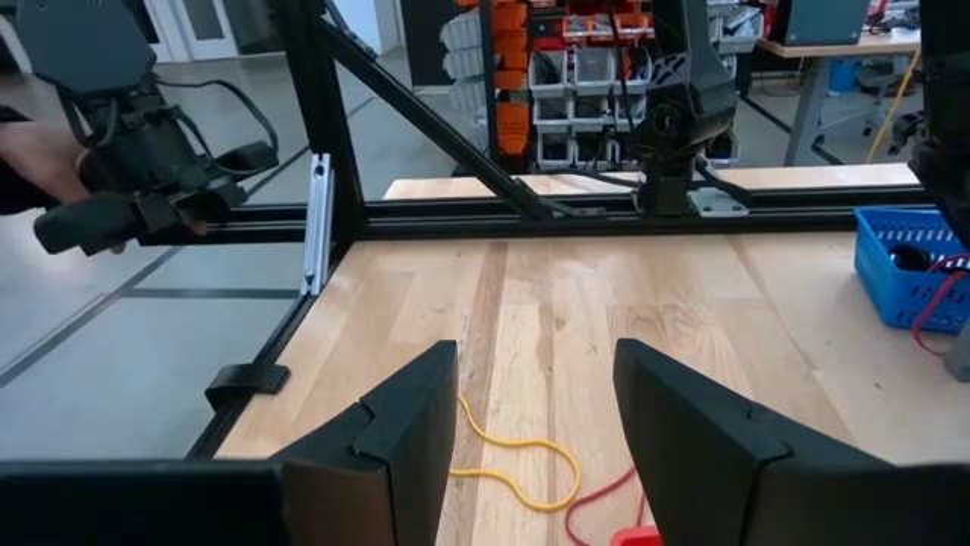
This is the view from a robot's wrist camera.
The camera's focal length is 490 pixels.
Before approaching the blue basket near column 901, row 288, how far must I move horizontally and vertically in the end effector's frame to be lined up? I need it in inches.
right: 11.8 inches and down: 3.3 inches
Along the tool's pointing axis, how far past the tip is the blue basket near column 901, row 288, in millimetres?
244 millimetres
